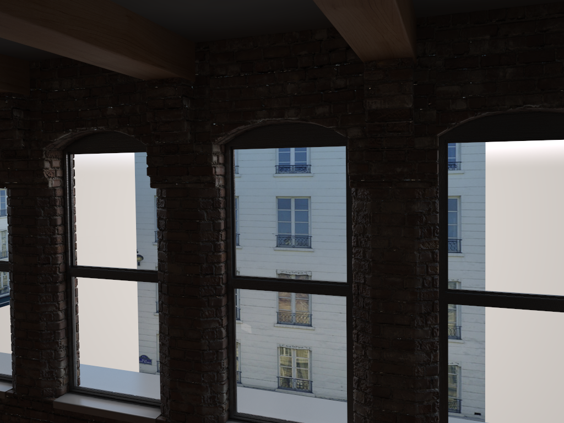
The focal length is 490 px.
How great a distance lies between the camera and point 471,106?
278cm

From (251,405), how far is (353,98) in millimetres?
2284

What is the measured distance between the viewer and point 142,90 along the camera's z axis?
350 cm

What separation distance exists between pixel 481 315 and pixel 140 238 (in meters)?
2.50

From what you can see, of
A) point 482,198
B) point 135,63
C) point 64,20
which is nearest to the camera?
point 64,20

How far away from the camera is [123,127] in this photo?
11.7 ft

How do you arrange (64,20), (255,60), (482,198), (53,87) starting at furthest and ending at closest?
(53,87), (255,60), (482,198), (64,20)

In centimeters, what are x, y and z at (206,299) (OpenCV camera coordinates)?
(-53, 79, 346)

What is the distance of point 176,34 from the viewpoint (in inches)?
123

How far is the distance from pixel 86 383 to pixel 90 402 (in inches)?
7.8

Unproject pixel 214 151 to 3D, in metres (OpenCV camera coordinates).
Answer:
(-0.46, -0.26, 3.36)

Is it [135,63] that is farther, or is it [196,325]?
[196,325]

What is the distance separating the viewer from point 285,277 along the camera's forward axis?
11.3ft

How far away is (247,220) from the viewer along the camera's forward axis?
352cm

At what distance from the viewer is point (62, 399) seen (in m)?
3.93

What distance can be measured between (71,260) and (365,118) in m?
2.69

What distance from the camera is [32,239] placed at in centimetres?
393

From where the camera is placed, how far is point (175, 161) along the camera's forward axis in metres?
3.42

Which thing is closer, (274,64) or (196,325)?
(274,64)

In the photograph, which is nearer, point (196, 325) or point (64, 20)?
point (64, 20)

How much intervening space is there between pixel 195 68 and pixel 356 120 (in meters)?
1.18

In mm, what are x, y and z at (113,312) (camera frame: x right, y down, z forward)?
(-1350, 985, 3903)

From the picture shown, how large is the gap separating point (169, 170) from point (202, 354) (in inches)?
52.2
